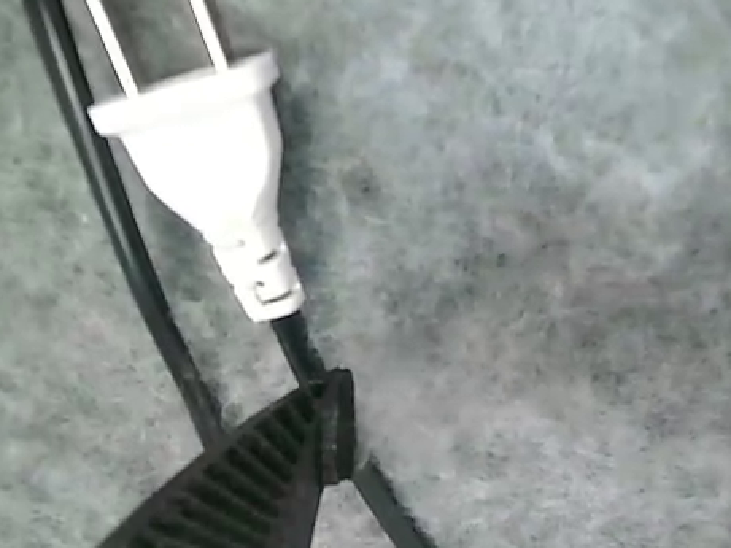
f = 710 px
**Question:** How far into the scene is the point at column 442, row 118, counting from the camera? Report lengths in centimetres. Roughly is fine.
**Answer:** 10

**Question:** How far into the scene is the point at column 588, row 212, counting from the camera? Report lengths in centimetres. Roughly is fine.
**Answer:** 11

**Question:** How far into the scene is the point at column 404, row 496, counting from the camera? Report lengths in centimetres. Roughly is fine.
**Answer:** 14

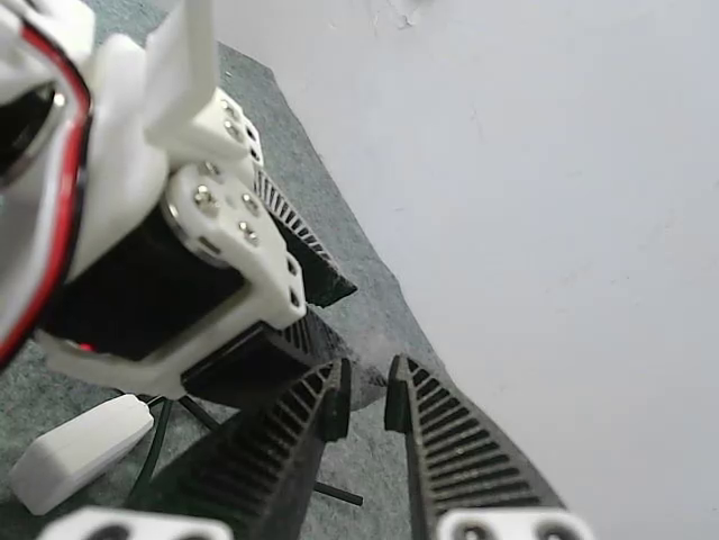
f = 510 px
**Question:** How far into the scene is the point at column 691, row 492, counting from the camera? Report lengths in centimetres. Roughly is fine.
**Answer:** 40

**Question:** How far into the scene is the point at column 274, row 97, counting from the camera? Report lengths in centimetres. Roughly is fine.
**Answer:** 59

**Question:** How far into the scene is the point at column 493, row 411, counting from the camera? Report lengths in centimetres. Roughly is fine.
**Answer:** 50

